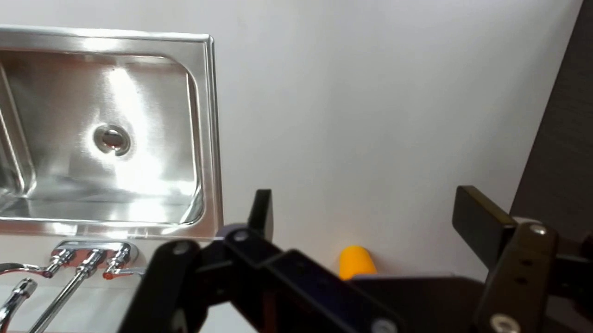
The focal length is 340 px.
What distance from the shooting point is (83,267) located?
0.60 meters

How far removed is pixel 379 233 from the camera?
64.0 centimetres

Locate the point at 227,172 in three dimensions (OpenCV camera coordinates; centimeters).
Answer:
(-12.3, 0.8, 58.6)

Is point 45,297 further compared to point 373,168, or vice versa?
point 45,297

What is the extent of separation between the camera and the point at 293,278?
88 mm

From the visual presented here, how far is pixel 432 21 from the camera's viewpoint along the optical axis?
48.4cm

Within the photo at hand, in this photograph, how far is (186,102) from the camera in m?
0.62

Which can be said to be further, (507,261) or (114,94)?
(114,94)

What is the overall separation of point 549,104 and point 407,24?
0.26 meters

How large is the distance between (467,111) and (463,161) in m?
0.09

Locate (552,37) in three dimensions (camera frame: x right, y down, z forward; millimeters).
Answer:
(369, -189, 493)

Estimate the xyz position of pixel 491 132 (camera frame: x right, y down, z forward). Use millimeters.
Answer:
(314, -57, 552)

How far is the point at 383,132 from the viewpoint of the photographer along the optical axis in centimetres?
55.3

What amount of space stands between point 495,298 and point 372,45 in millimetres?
474

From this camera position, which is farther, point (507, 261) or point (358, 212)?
point (358, 212)

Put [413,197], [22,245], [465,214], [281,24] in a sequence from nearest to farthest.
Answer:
1. [465,214]
2. [281,24]
3. [413,197]
4. [22,245]

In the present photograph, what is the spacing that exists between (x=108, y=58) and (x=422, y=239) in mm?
658

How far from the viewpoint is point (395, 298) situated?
0.09 metres

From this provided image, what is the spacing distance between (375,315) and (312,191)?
52.9cm

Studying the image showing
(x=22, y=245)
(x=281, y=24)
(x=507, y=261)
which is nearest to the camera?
(x=507, y=261)

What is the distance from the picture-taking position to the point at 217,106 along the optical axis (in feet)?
1.76

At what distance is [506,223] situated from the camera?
12.5cm

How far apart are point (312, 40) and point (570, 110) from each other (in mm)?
390
